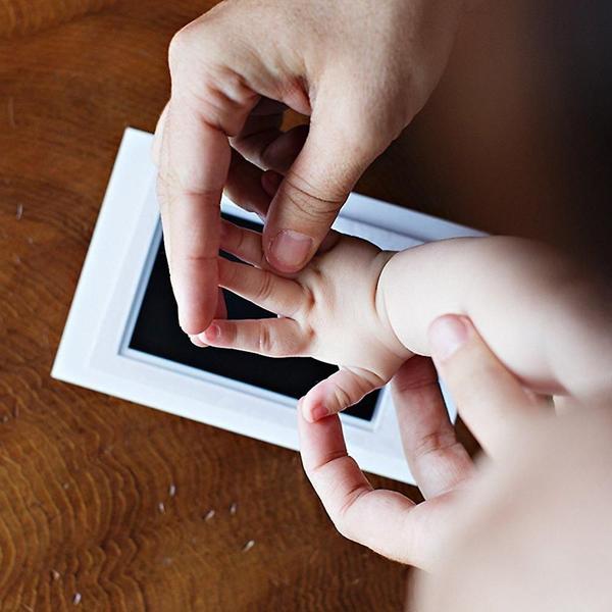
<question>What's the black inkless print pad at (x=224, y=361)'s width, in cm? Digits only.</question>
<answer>5.8</answer>
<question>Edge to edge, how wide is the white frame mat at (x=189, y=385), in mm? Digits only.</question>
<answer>80</answer>
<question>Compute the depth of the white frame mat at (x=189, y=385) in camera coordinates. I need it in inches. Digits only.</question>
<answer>18.8</answer>
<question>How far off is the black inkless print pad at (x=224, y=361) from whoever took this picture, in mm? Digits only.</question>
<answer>481</answer>
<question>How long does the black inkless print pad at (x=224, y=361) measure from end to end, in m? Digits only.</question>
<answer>0.098</answer>
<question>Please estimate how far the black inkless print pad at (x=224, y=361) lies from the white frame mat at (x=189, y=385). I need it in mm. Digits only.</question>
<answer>16</answer>
